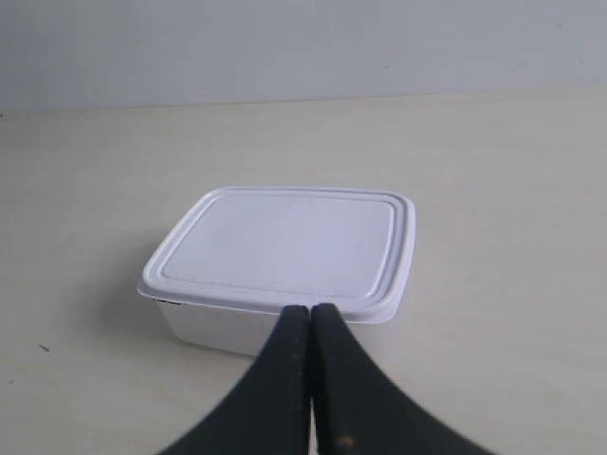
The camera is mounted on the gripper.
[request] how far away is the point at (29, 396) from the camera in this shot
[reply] That's 13.5 in.
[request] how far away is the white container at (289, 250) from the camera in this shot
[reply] That's 13.3 in.
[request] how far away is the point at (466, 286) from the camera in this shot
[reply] That's 14.4 in.
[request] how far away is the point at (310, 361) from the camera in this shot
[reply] That's 3.9 in.
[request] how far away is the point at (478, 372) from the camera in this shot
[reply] That's 12.0 in.
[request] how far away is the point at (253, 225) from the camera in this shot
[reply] That's 14.5 in.
